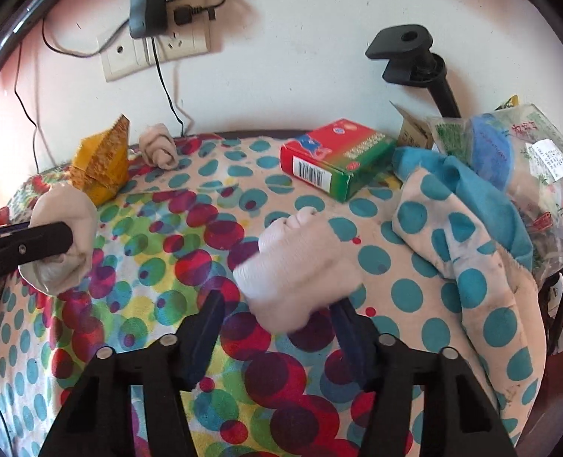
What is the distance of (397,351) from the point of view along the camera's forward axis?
2.52 inches

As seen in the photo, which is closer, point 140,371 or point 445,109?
point 140,371

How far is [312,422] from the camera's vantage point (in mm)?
83

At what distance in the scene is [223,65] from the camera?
22.9 cm

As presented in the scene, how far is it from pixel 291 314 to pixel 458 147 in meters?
0.24

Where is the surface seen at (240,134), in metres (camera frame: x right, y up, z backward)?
(-0.053, 0.124, -0.282)

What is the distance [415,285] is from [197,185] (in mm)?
203

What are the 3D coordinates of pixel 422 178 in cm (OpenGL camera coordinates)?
(9.9, 3.6, -13.7)

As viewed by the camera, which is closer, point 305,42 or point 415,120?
point 305,42

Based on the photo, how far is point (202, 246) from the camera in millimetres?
159

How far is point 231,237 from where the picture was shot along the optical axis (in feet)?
0.54

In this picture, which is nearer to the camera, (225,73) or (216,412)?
(216,412)

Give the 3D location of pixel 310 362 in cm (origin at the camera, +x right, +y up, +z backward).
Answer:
(1.6, -7.1, -10.6)

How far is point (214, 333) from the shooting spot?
0.09 metres

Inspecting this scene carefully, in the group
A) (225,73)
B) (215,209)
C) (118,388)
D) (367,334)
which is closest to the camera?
(118,388)

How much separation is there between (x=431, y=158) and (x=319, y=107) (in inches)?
6.38

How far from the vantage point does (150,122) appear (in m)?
0.28

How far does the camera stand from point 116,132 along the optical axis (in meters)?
0.17

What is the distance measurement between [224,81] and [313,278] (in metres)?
0.27

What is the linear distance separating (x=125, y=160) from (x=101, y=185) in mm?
40

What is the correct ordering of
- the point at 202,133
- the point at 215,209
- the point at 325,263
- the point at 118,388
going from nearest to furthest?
the point at 118,388, the point at 325,263, the point at 215,209, the point at 202,133

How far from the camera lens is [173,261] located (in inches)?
5.95

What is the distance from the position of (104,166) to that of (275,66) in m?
0.22
